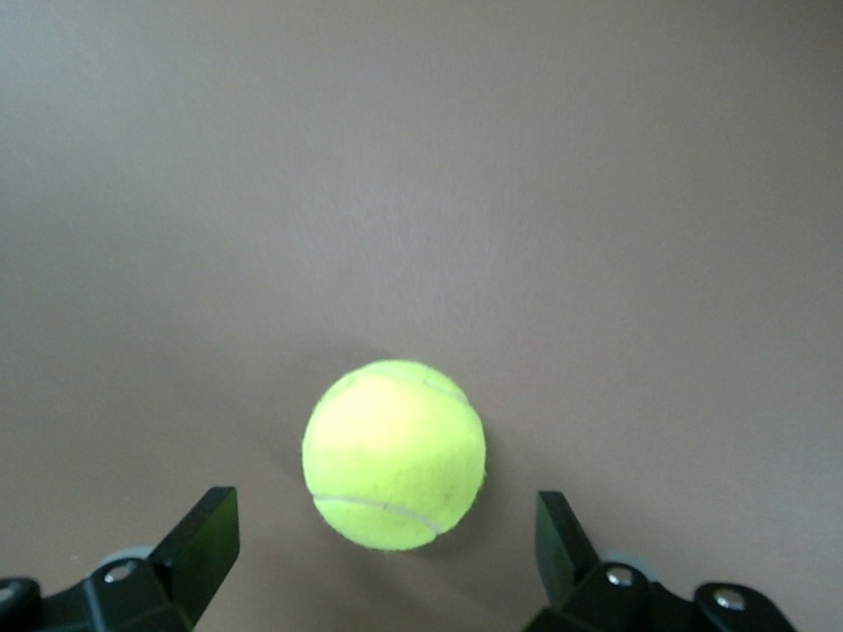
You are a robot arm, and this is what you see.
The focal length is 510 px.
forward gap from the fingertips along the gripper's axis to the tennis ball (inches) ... 0.7
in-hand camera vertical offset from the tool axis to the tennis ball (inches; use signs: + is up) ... 0.5
